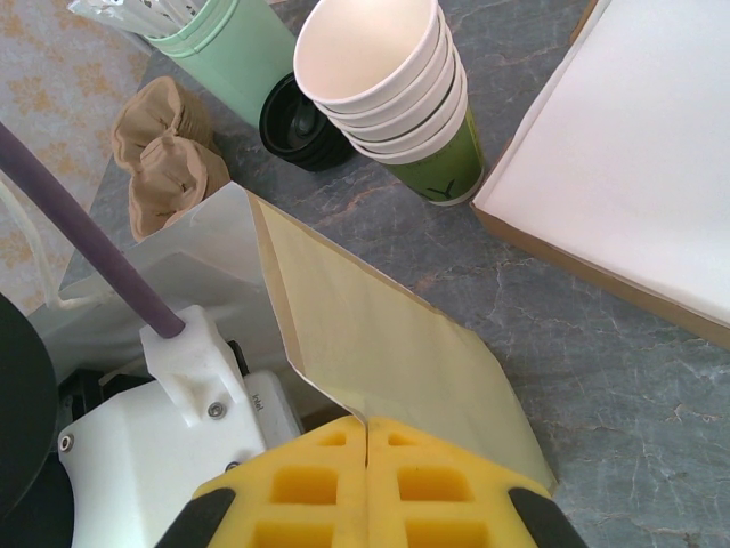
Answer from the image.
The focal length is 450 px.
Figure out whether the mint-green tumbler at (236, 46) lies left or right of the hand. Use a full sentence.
To grasp the mint-green tumbler at (236, 46), the jaws have to slide left.
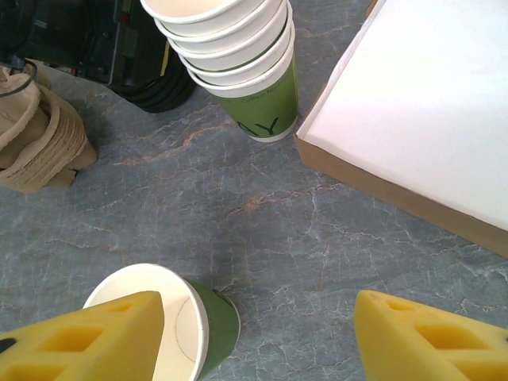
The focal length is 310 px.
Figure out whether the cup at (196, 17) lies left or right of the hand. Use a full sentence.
To grasp the cup at (196, 17), the jaws have to slide left.
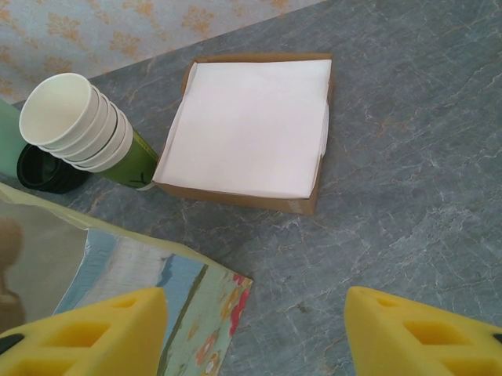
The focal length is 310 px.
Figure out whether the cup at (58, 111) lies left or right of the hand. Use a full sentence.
To grasp the cup at (58, 111), the jaws have to slide left.
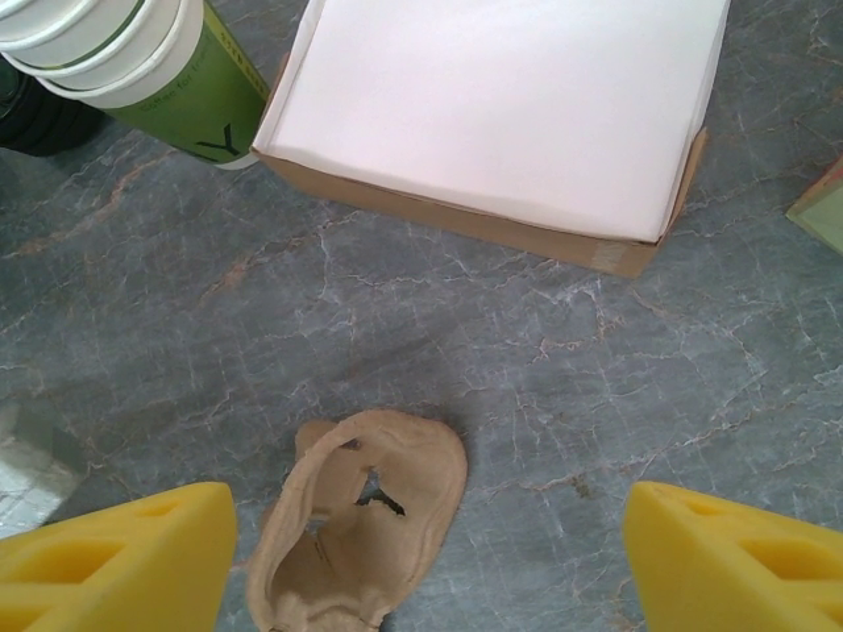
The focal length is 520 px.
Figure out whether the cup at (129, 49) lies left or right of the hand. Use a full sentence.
To grasp the cup at (129, 49), the jaws have to slide left.
